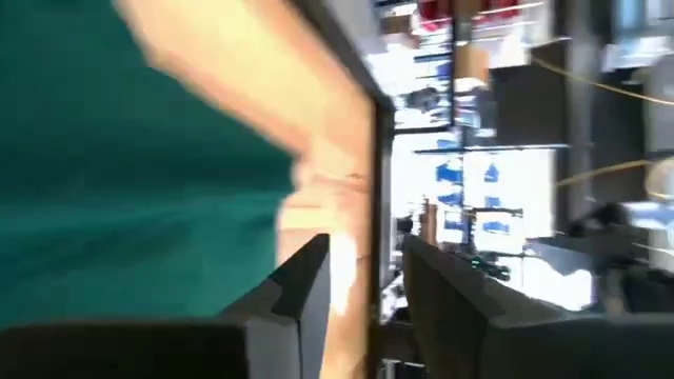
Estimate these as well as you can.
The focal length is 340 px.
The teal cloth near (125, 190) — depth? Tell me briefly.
Around 5.8 in.
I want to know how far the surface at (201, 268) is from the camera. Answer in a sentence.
The surface at (201, 268) sits about 7.5 in away.
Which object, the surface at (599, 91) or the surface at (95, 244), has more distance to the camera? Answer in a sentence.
The farther one is the surface at (599, 91).
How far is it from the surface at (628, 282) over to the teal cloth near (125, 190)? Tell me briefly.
Roughly 13.7 in.
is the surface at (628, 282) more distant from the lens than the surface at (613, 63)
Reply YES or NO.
NO
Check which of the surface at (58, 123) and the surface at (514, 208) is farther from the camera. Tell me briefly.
Farther: the surface at (514, 208)
